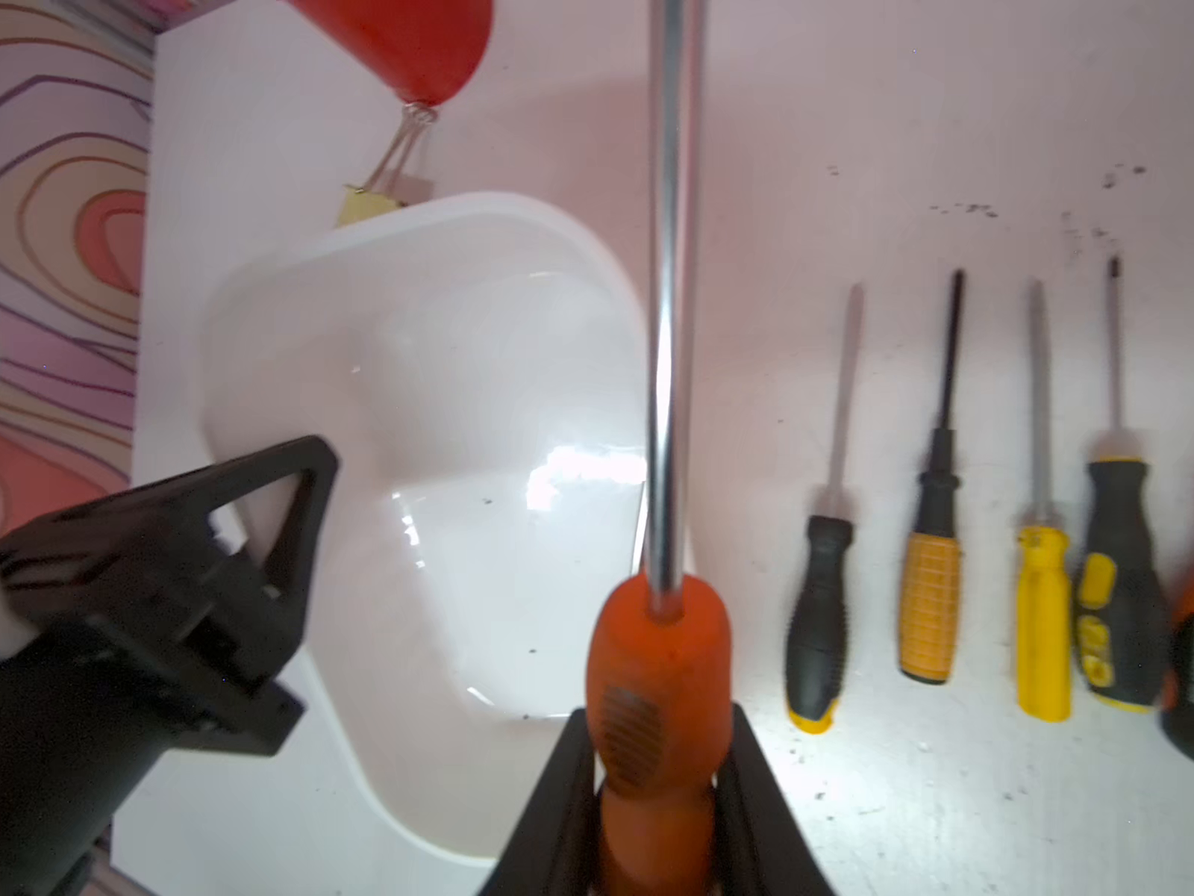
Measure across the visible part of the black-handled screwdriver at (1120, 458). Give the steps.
Actual span ≈ 15.8 cm
Opposite edges: (1120, 267), (1120, 708)
Apparent span = 708 - 267 = 441 px
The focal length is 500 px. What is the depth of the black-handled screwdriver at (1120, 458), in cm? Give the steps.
Depth = focal length * actual span / apparent span = 500 * 15.8 / 441 = 17.9 cm
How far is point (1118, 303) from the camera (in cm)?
20.1
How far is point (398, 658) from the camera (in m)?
0.252
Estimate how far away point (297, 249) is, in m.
0.173
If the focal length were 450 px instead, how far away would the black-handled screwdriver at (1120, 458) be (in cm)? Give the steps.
Depth = focal length * actual span / apparent span = 450 * 15.8 / 441 = 16.1 cm
